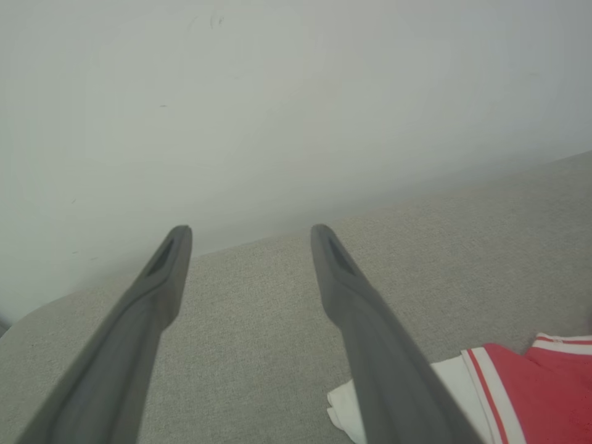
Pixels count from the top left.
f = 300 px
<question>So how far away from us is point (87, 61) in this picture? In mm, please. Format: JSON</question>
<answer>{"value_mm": 372}</answer>
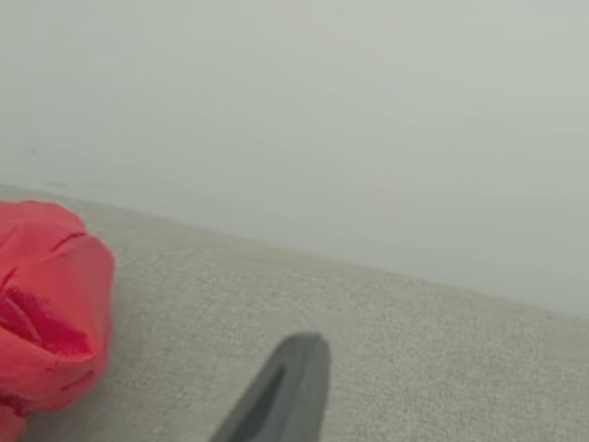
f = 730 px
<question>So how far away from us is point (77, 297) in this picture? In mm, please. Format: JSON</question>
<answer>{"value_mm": 268}</answer>
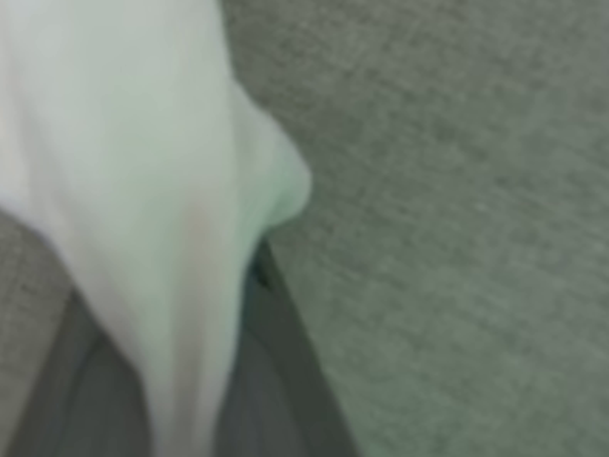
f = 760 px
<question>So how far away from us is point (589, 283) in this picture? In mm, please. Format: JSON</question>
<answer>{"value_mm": 109}</answer>
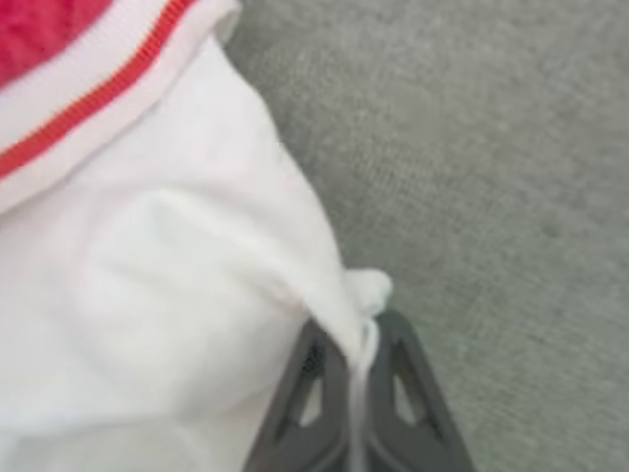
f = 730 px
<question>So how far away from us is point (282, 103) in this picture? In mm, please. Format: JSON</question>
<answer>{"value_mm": 142}</answer>
